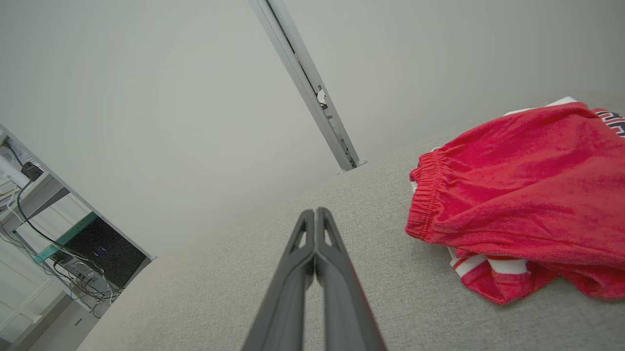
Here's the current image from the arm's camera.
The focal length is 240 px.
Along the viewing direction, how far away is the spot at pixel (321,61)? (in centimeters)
63.4 cm

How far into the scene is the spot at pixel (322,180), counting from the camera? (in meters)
0.812 m

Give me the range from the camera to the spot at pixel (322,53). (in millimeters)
625 mm

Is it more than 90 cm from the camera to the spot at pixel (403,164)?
no

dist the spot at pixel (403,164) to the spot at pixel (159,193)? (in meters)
0.881 m

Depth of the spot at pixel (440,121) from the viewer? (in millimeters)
683 mm

